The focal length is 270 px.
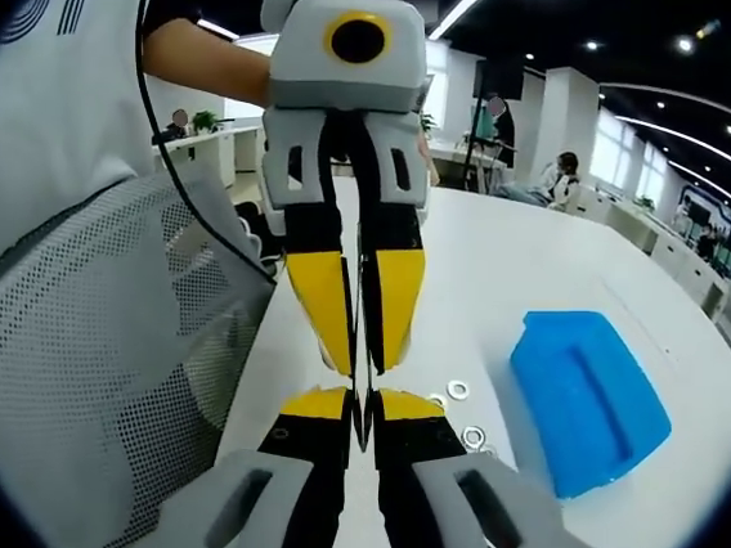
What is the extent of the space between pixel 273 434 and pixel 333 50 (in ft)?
0.49

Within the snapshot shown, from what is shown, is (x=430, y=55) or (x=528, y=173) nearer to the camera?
(x=430, y=55)

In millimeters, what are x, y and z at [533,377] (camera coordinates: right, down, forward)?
(142, 88, 186)

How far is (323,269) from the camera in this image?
99 mm

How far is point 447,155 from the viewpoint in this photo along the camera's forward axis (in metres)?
2.06

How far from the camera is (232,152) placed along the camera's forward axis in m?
2.98

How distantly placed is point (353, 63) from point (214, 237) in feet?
0.68

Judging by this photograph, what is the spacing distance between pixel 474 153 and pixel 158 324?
7.849 ft

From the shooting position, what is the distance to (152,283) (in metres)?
0.17

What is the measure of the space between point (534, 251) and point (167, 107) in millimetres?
5121

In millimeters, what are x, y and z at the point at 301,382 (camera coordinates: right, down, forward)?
(-49, 84, 195)

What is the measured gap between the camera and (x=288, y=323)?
0.25 meters

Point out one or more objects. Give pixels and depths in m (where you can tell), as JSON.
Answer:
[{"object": "tweezers", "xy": [364, 439]}, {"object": "washers", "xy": [460, 391], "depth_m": 0.201}]

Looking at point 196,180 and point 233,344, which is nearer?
point 196,180

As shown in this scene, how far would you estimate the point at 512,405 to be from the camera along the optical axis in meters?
0.19

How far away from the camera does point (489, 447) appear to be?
15.5 centimetres

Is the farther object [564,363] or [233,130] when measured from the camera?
[233,130]

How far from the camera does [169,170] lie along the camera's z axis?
177 mm
